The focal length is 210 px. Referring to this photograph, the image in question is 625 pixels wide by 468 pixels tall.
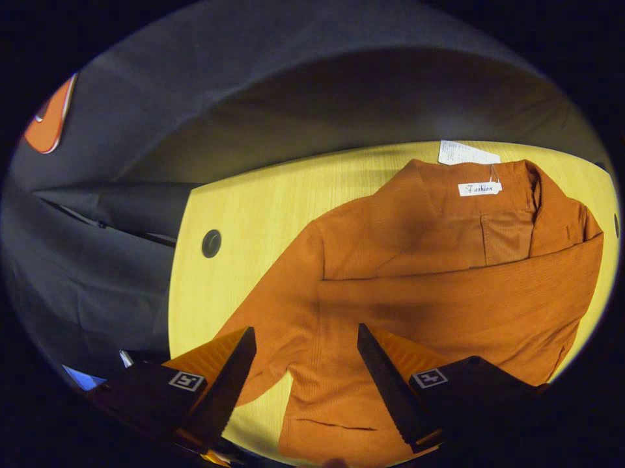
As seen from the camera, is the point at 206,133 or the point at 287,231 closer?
the point at 206,133

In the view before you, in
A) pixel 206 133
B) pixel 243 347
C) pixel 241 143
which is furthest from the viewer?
pixel 241 143

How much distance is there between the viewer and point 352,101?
0.471ft

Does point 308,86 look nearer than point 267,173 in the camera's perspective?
Yes

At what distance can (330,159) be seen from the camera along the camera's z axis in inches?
10.92

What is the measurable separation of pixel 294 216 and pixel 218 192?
0.658 ft

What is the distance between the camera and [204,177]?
1.110ft

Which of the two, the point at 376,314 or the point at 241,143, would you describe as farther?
the point at 241,143

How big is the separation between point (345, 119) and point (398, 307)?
0.210 meters

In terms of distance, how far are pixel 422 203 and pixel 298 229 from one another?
155 mm

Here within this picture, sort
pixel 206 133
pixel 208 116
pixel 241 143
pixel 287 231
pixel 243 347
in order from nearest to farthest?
pixel 243 347 < pixel 208 116 < pixel 206 133 < pixel 241 143 < pixel 287 231

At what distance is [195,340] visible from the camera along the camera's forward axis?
295 mm

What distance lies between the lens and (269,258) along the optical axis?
27.5 cm

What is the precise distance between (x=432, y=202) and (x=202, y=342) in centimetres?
42.1

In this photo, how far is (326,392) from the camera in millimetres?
168

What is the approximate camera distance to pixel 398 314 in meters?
0.166

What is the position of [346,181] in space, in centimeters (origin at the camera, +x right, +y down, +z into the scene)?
(4.4, -7.6, 25.8)

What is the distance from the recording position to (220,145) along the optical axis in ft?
0.696

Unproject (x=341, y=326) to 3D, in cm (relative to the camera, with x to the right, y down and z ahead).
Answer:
(2.9, 10.3, 18.5)

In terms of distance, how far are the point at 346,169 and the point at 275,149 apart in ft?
0.318

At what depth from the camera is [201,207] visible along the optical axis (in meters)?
0.389

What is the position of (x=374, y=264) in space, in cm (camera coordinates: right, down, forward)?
(6.1, 3.4, 19.7)

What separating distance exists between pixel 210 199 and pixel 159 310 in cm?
69.6
